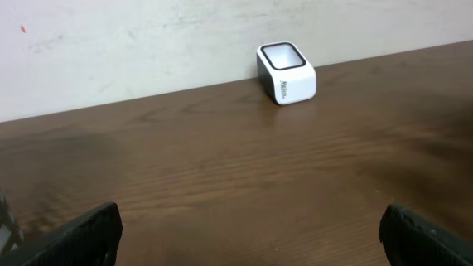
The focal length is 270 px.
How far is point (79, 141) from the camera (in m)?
0.45
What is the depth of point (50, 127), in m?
0.50
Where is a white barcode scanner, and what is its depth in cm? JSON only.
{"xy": [286, 71], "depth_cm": 49.6}
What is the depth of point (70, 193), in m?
0.35
